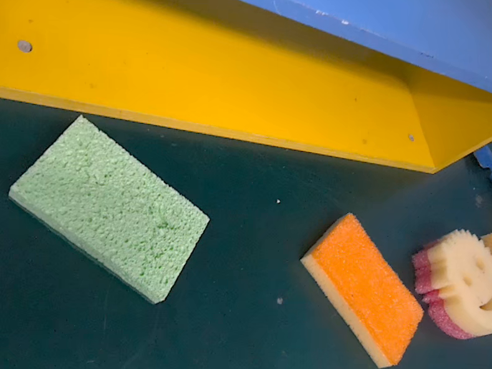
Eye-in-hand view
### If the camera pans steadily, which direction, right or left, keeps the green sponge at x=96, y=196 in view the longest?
left

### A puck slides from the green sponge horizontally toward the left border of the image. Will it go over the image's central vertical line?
no

